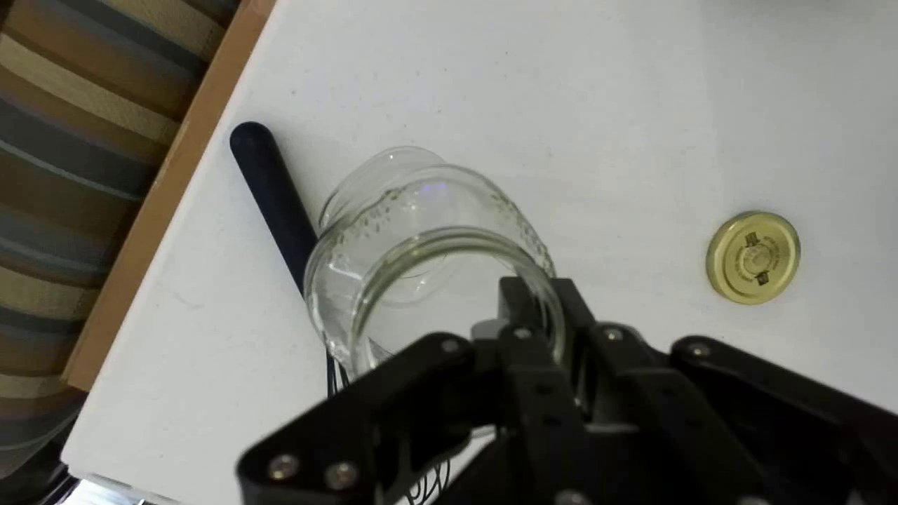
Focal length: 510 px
To pick up the gold lid, how wide is it across (m)? Number only.
0.067
If I'm looking through this camera, how far away is the gold lid (m)? Number only.
0.352
